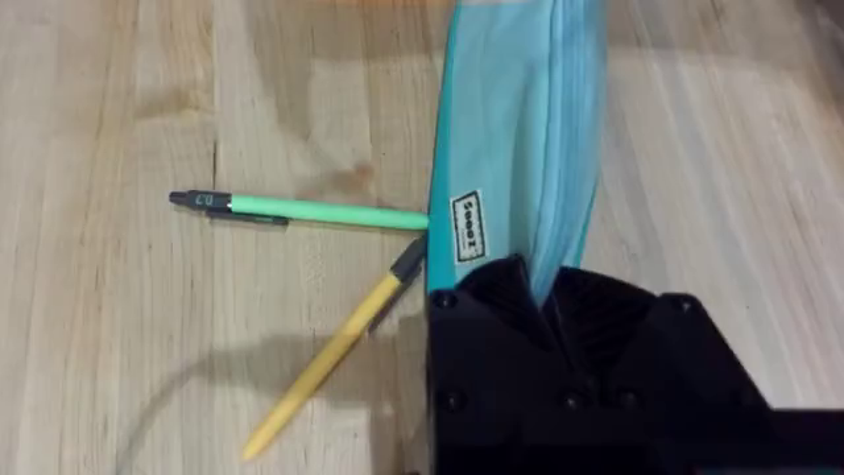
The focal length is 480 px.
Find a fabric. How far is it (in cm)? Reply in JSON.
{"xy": [514, 180], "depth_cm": 20.7}
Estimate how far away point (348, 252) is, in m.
0.267
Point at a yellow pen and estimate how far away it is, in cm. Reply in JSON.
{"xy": [400, 276], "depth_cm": 25.6}
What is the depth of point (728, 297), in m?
0.273
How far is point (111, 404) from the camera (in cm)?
23.8
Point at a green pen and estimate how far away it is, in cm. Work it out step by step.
Location: (224, 205)
Edges: (170, 200), (426, 225)
Size in pixels = √((426 - 170)² + (225 - 200)²) = 257 px
Real size ≈ 14.2 cm
Distance from the camera = focal length × real size / size in pixels = 480 × 14.2 / 257 = 26.5 cm
